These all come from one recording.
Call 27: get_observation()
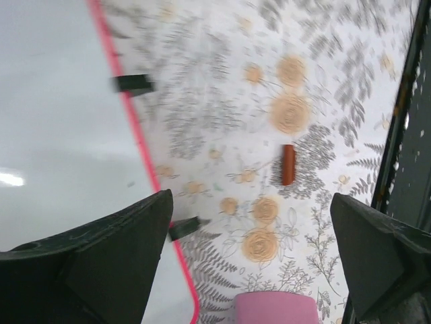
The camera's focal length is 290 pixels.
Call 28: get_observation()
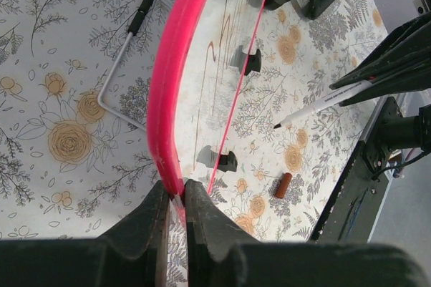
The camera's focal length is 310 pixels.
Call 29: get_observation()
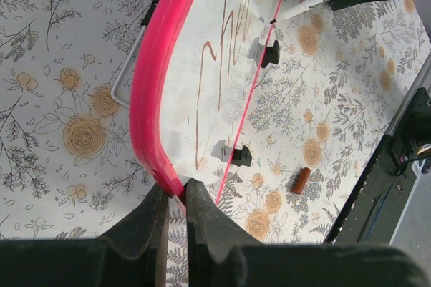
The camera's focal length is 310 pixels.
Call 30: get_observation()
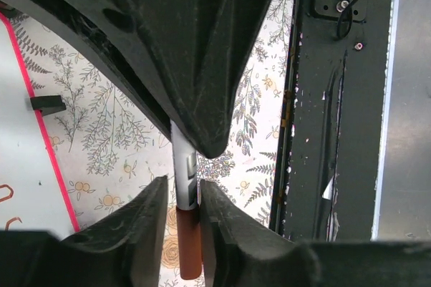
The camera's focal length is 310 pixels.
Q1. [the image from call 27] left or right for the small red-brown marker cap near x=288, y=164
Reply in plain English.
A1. To center on the small red-brown marker cap near x=288, y=164, the arm must translate right.

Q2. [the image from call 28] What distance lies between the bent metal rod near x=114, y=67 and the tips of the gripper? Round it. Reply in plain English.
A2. The bent metal rod near x=114, y=67 sits 21 cm from the gripper's fingertips.

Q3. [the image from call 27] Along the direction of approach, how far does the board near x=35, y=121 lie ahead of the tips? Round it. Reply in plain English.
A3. Projected onto the approach axis, the distance from the fingertips to the board near x=35, y=121 comes to 8 cm.

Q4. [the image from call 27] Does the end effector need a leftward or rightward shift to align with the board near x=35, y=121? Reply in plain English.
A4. The board near x=35, y=121 lies to the gripper's left.

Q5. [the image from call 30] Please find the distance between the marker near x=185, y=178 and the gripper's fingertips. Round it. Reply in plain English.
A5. Distance from the fingertips to the marker near x=185, y=178: 2 cm.

